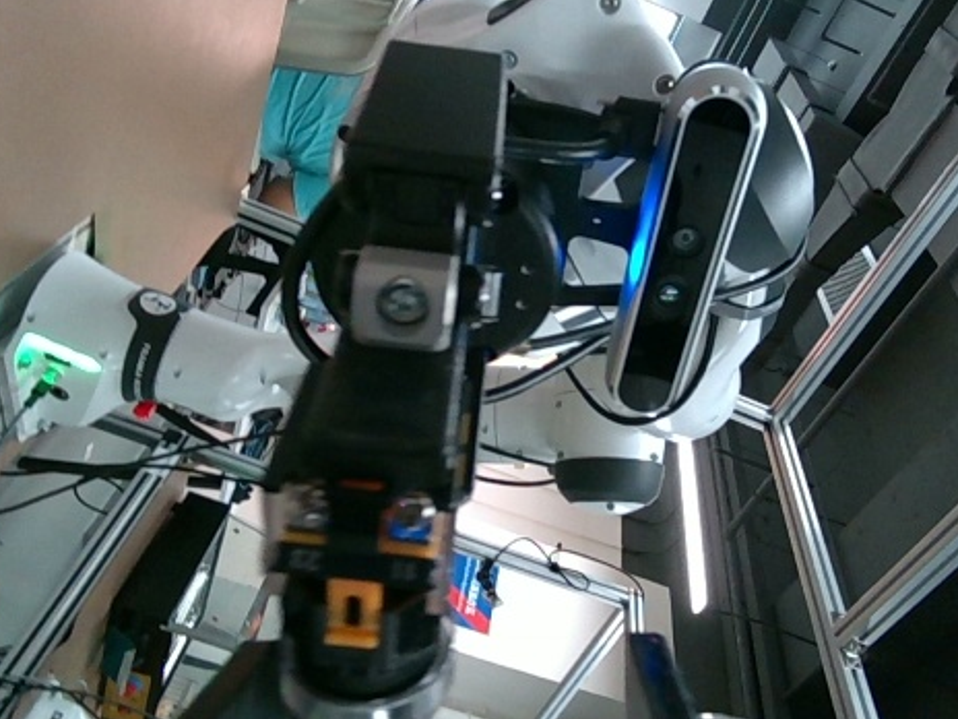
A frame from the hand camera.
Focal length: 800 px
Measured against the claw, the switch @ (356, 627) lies left.
